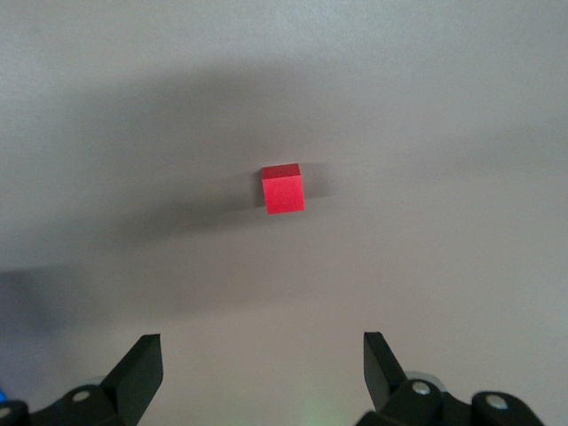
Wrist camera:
1. Give me the side offset to the small red cube, measured from the fingertips. (Unit: mm)
right 9mm
2. How far in the gripper's pointing direction does the small red cube lie beyond the fingertips in mm?
154mm
3. Which way, up or down in its own camera frame, should the end effector shift to point directly at the small red cube?
up
